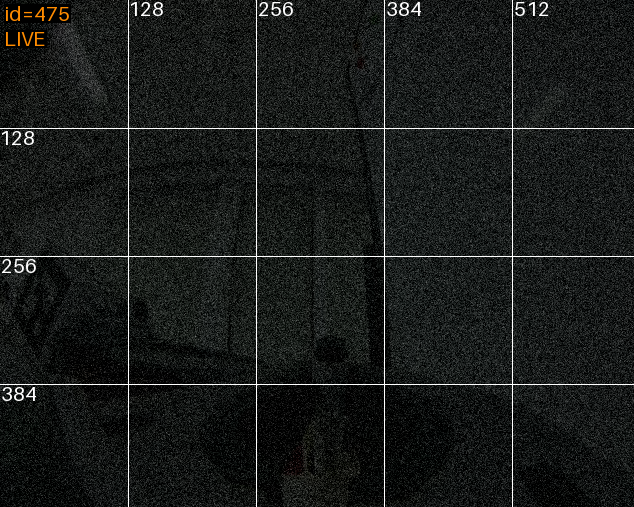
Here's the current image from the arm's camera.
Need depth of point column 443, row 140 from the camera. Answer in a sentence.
The camera is 0.13 m from point column 443, row 140.
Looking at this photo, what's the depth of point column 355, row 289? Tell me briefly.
Estimated at 1.93 m.
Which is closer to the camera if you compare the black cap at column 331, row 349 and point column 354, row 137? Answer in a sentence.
I'd say the black cap at column 331, row 349.
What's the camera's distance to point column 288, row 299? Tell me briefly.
1.83 m.
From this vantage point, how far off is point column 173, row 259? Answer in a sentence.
That's 1.72 m.
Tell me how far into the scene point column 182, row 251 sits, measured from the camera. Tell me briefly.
About 1.75 m.
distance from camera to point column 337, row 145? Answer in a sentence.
It's about 1.90 m away.
